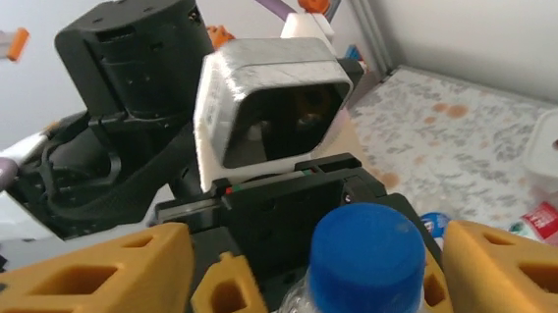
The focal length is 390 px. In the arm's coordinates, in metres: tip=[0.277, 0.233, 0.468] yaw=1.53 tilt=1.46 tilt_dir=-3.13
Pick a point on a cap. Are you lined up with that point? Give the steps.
Cap: pixel (366, 257)
Where the gripper would land if it went straight down: (327, 256)
Gap right in the picture ≈ 0.009 m
Gap up in the picture ≈ -0.001 m
Picture right, in the arm's axes = (cos(yaw), sin(yaw)) = (cos(1.53), sin(1.53)) = (0.041, 0.999)
Picture up, in the arm's axes = (-sin(yaw), cos(yaw)) = (-0.999, 0.041)
Move = gap right × picture right + gap up × picture up = 0.009 × (0.041, 0.999) + (-0.001) × (-0.999, 0.041) = (0.001, 0.009) m
Target = tip + move = (0.277, 0.233) + (0.001, 0.009) = (0.278, 0.242) m
Length of the move = √(0.001² + 0.009²) = 0.009 m
Lined up (within 0.02 m)? 0.009 < 0.02, so yes
